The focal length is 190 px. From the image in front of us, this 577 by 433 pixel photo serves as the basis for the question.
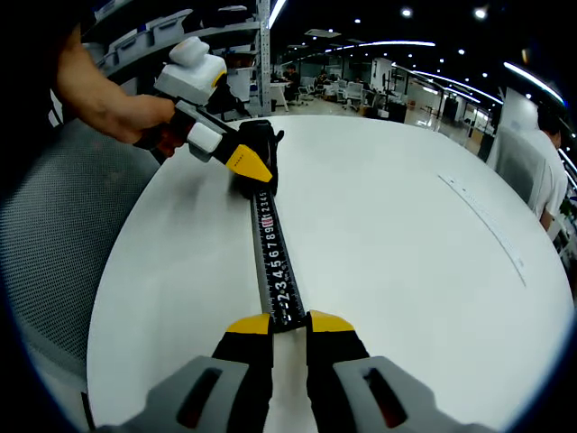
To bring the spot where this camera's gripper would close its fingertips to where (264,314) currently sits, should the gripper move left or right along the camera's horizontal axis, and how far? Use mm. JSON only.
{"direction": "left", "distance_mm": 19}

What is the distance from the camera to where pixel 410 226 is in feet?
0.65

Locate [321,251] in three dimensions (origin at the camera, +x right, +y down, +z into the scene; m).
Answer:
(0.027, 0.026, 0.174)

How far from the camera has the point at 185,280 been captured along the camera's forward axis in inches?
5.79

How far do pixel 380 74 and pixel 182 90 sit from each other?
18.767 feet

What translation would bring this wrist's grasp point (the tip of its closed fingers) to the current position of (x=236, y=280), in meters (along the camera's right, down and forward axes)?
(-0.050, -0.013, 0.025)

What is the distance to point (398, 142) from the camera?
42.4cm

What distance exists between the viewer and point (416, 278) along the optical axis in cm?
14.8

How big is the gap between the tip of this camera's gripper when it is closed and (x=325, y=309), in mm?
23

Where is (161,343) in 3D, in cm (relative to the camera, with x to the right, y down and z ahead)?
(-10.3, 9.5, 10.2)

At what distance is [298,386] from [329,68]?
6236 mm

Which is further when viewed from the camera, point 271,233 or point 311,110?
point 311,110

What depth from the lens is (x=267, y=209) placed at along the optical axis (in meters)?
0.19

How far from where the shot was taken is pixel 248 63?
90.4 cm

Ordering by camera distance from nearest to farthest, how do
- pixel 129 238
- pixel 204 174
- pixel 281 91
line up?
pixel 129 238 → pixel 204 174 → pixel 281 91

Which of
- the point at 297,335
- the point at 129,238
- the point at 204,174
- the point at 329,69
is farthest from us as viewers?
the point at 329,69

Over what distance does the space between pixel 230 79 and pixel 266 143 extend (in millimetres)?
1172

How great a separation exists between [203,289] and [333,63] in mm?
6250

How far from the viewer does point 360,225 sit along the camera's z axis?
199mm

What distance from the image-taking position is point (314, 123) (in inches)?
19.70

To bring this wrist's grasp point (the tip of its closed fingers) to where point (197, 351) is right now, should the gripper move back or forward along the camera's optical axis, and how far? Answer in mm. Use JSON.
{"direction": "back", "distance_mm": 22}

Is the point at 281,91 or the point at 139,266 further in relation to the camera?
the point at 281,91

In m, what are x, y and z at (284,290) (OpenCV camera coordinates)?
(-0.005, 0.044, 0.122)

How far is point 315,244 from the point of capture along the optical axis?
18.0 centimetres

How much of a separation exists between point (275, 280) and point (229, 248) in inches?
2.75

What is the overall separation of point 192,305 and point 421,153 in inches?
21.49

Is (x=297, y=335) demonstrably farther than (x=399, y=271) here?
No
